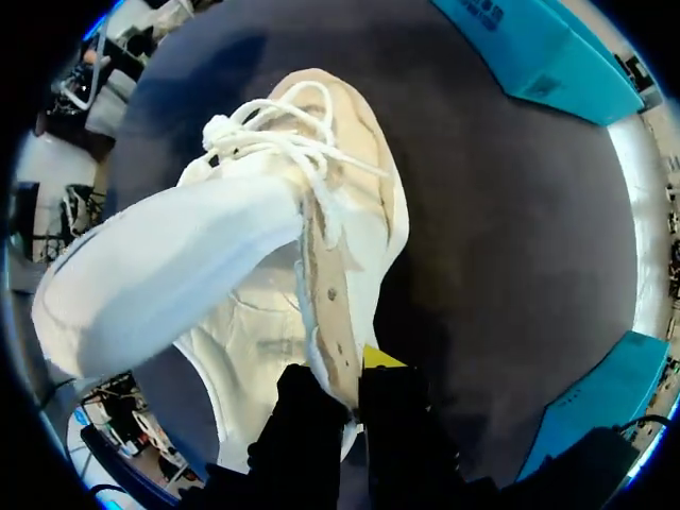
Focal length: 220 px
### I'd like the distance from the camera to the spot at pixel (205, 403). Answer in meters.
It's about 0.191 m away.

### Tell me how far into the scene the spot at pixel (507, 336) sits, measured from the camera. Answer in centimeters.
Close to 17.3 cm.

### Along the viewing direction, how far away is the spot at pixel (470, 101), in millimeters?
Depth: 167 mm.

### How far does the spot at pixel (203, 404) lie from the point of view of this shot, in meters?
I'd say 0.191 m.

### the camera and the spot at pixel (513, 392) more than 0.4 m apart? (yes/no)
no

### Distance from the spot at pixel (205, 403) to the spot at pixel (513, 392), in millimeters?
Best guess: 370 mm.

